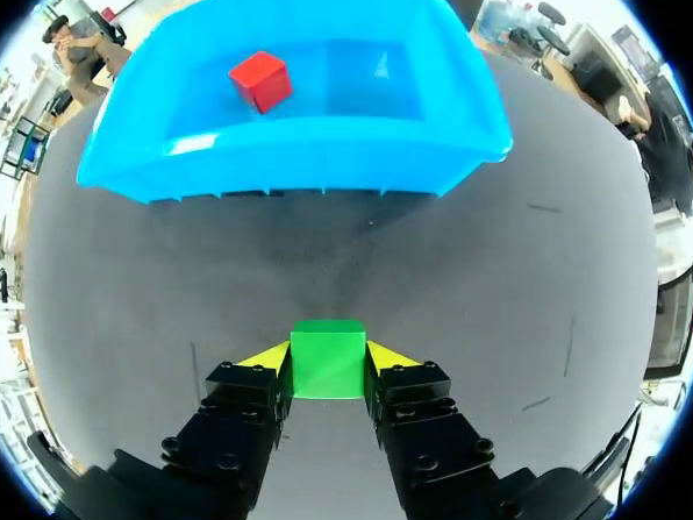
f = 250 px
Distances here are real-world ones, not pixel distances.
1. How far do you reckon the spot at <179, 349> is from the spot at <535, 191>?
It's about 29.0 cm.
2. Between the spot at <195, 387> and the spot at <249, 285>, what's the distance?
9.0 cm
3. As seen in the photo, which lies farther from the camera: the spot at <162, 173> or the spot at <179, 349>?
The spot at <179, 349>, by depth.
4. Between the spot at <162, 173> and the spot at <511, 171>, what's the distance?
Best guess: 22.5 cm.
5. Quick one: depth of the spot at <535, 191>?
14.6 cm or so.
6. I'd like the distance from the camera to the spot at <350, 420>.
Estimated at 13.3 cm.
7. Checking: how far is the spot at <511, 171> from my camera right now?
It's 14.7 cm away.
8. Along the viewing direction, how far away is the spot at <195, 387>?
It's about 13.3 cm away.
